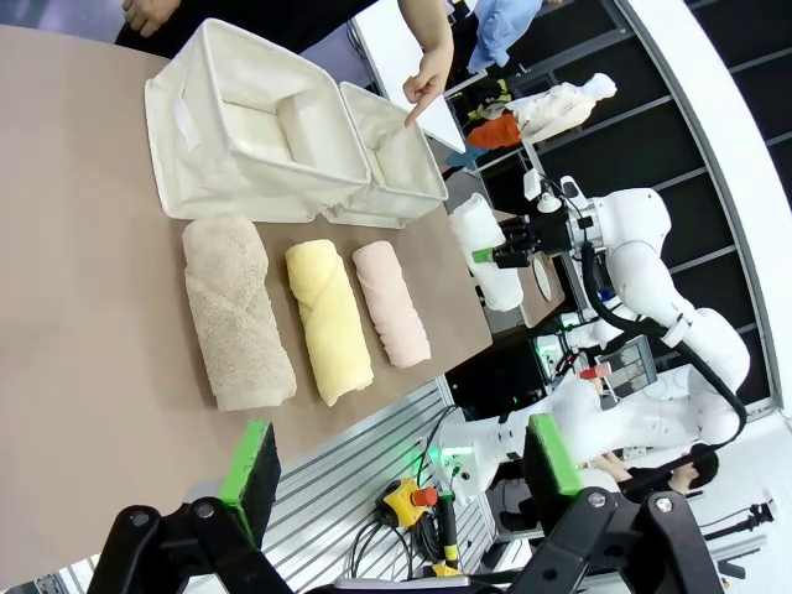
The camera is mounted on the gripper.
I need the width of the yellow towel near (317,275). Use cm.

7.3 cm

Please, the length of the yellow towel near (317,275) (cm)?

20.4 cm

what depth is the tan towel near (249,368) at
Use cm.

42.1 cm

